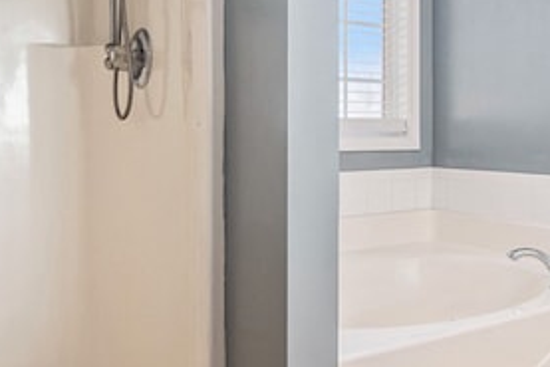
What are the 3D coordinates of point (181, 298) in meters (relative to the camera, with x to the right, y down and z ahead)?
(-0.24, 0.29, 1.55)

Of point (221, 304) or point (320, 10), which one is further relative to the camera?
point (221, 304)

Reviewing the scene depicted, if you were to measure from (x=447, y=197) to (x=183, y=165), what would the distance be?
6.03 ft

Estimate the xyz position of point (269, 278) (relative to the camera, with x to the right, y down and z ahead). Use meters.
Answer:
(-0.01, 0.19, 1.26)

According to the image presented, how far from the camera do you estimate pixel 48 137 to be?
2.10 metres

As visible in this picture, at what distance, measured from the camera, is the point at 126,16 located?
1.86 meters

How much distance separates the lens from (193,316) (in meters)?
1.48

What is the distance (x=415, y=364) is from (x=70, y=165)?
1329 mm

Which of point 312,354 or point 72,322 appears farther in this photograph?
point 72,322

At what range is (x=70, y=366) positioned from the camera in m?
2.15

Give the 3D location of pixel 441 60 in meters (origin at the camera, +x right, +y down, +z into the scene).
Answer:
(0.83, -0.62, 3.03)

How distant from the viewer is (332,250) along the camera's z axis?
1251mm

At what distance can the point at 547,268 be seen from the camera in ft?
7.59

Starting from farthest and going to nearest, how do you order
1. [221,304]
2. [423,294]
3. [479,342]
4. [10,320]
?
[423,294]
[10,320]
[479,342]
[221,304]

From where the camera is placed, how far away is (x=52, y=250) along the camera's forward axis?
213 centimetres

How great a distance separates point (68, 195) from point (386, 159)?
1501 millimetres

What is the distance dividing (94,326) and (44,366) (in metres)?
0.21

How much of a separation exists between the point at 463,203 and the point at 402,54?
31.0 inches

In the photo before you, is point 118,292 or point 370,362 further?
point 118,292

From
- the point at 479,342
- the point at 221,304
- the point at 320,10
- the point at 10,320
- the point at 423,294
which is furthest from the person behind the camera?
the point at 423,294

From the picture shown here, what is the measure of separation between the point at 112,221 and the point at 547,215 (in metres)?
1.76

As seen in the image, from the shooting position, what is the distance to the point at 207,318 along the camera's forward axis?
1.43 metres

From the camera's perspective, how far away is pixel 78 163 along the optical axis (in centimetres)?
216
